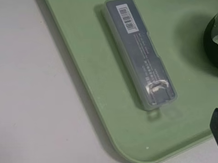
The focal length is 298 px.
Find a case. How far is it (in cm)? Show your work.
Pixel: (140, 52)
Opposite edges: (122, 59), (153, 45)
Size in pixels = sqrt((153 - 122)^2 + (59 - 45)^2) = 34 px
Real size ≈ 3.6 cm
Depth = focal length * real size / size in pixels = 298 * 3.6 / 34 = 31.6 cm
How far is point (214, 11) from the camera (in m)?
0.353
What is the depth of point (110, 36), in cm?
31.9
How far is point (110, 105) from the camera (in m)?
0.299
